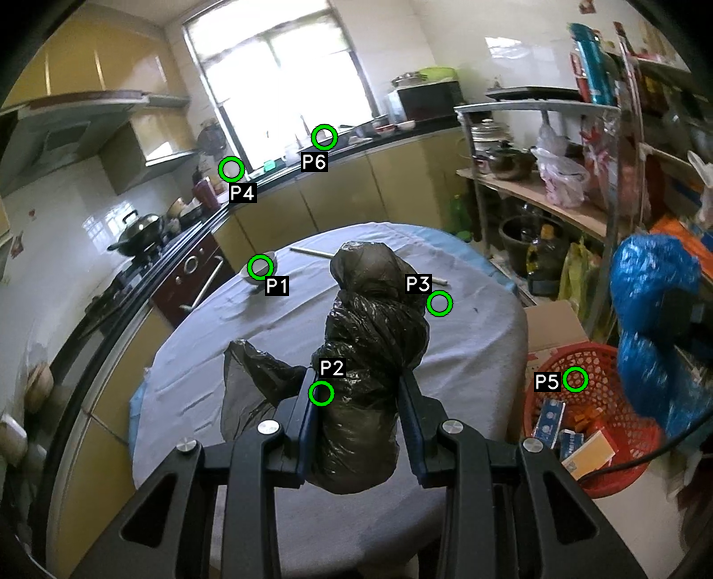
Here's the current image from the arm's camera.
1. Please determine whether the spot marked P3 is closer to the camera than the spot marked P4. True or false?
True.
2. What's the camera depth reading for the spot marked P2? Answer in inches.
I'd estimate 4.2 in.
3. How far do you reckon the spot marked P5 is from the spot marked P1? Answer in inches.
My estimate is 30.5 in.
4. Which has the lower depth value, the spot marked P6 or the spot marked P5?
It's the spot marked P5.
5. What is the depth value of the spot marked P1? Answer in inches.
Somewhere near 28.5 in.
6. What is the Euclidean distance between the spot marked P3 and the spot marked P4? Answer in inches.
It's about 79.2 in.
